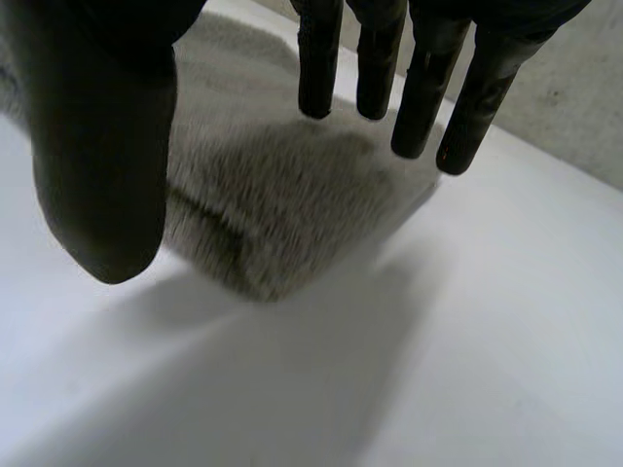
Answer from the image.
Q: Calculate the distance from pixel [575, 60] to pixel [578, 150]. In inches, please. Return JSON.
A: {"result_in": 5.0}
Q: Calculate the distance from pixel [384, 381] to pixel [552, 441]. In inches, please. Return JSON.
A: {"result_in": 2.8}
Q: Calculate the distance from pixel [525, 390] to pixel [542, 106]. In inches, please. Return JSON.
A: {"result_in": 22.0}
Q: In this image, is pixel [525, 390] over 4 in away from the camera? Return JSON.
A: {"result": true}
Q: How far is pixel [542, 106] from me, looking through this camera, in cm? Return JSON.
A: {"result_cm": 57.5}
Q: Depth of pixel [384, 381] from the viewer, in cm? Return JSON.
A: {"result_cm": 13.1}
